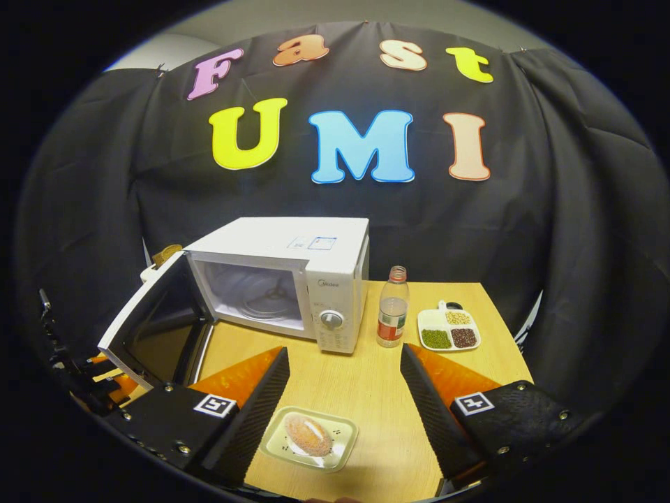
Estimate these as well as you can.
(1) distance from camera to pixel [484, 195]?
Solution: 59.7cm
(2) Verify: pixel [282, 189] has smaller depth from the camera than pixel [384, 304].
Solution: no
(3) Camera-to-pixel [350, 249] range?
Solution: 41.5cm
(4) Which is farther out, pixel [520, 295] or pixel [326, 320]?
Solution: pixel [520, 295]
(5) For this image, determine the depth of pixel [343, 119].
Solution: 60.1cm
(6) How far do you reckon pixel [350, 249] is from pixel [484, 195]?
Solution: 54.5cm
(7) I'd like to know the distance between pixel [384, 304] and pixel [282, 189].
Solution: 55.2cm
